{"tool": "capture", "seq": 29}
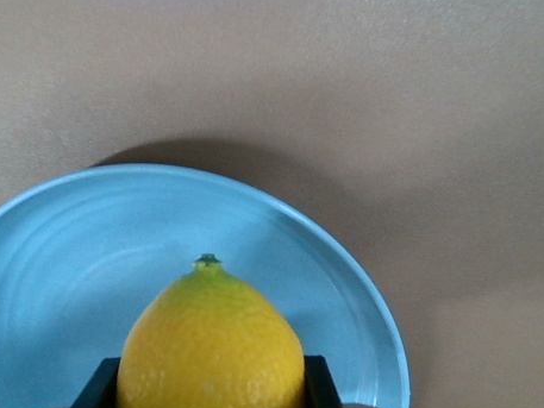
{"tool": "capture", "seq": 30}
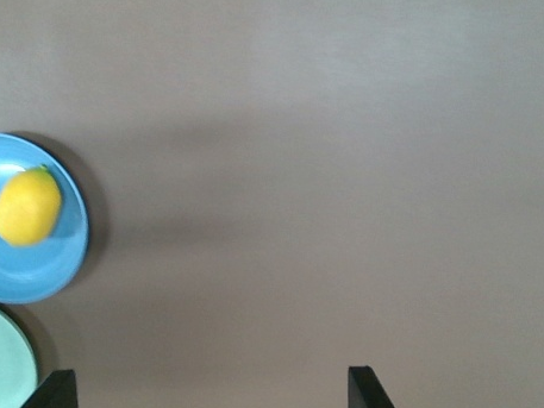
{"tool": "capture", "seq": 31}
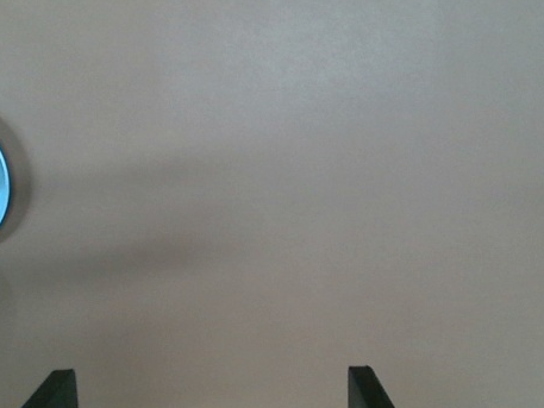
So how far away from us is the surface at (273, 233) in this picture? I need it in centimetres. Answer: 60.1
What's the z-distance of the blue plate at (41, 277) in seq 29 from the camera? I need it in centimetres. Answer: 20.4
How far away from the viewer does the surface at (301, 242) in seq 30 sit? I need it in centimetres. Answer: 52.7
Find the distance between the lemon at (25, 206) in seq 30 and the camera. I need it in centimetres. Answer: 45.7
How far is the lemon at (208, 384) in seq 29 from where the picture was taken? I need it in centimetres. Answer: 12.6
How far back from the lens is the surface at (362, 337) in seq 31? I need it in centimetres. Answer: 64.3
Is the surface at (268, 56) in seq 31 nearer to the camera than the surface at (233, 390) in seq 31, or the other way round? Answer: surface at (268, 56) in seq 31
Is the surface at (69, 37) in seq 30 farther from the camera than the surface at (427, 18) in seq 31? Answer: No
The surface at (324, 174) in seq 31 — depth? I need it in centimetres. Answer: 58.9
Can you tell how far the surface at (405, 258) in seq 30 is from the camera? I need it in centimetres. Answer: 52.8
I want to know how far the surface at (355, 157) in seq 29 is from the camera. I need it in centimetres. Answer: 18.7
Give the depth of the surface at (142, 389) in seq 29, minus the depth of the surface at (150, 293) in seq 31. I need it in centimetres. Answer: -47.8
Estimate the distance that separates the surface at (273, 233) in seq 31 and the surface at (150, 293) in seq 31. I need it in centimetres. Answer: 18.2
